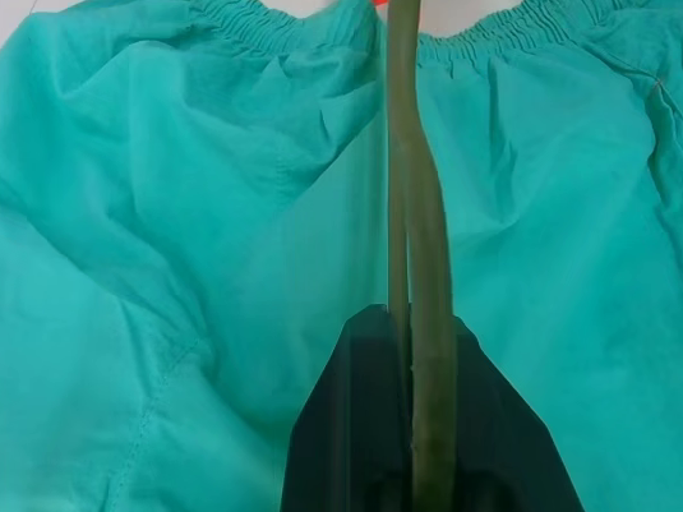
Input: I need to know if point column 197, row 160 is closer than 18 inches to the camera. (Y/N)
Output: Y
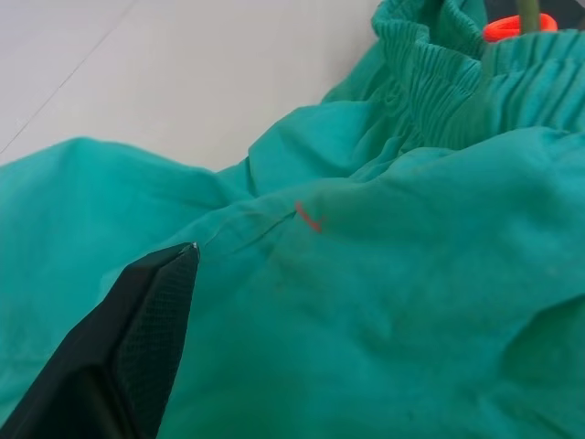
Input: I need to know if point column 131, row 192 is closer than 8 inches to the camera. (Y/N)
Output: Y
